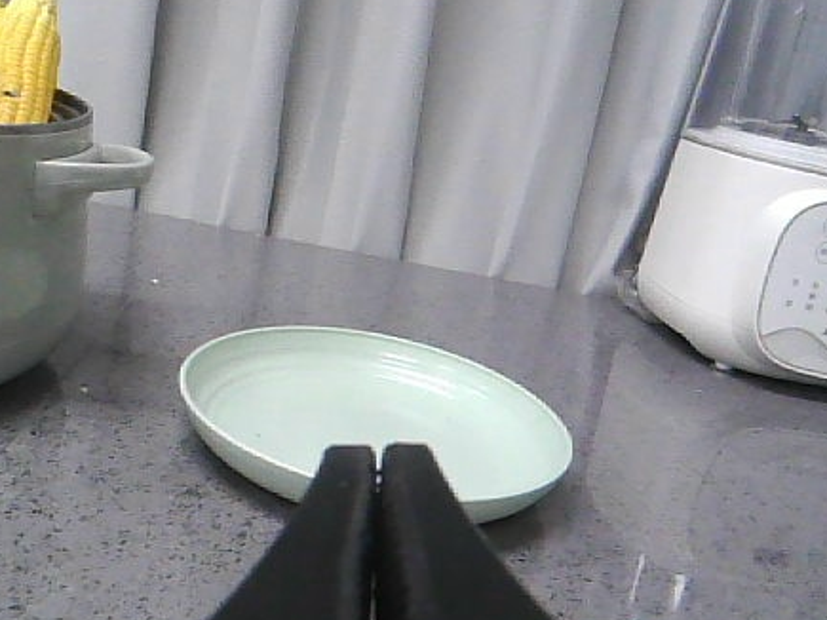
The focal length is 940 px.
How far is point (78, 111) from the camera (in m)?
0.502
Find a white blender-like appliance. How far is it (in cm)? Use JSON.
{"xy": [803, 257], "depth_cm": 67.9}
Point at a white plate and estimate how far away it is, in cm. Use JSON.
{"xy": [278, 394], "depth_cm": 50.7}
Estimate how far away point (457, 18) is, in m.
0.835
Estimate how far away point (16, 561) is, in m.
0.340
